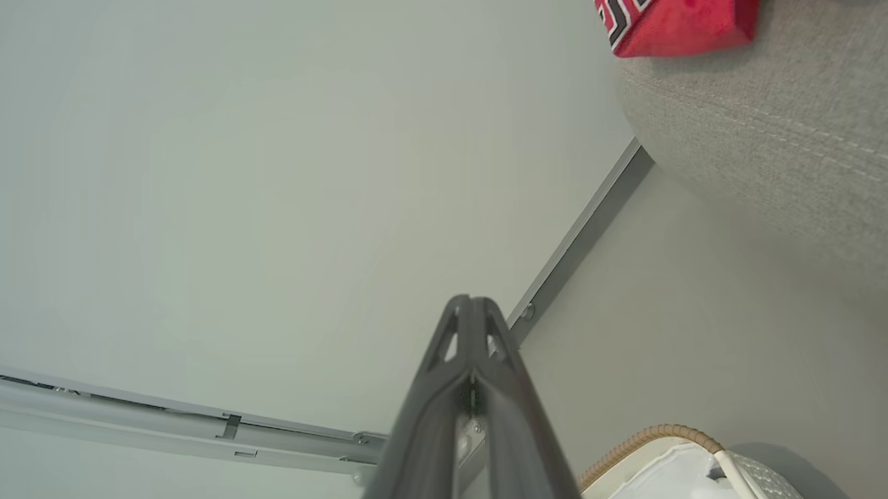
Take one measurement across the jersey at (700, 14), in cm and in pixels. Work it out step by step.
True span ≈ 8.1 cm
Opposite edges: (599, 14), (757, 14)
Span in the image = 757 - 599 = 158 px
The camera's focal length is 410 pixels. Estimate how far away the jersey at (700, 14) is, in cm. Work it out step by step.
Distance = focal length × true span / span in the image = 410 × 8.1 / 158 = 21.0 cm
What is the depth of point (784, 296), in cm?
45.5
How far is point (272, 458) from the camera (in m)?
0.737
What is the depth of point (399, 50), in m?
0.529
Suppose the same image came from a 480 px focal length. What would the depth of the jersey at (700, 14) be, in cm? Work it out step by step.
Distance = focal length × true span / span in the image = 480 × 8.1 / 158 = 24.6 cm
